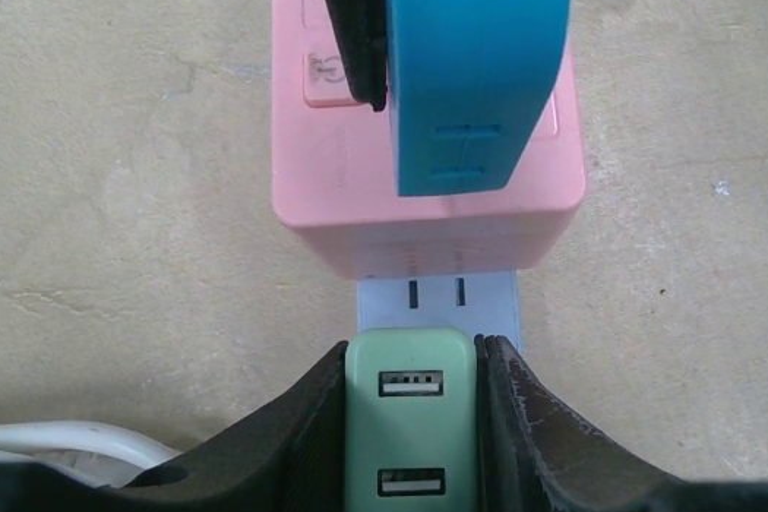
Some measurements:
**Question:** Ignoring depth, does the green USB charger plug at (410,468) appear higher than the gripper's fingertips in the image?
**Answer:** No

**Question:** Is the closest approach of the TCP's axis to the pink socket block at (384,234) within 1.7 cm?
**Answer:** No

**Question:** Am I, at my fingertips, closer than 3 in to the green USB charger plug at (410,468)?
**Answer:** Yes

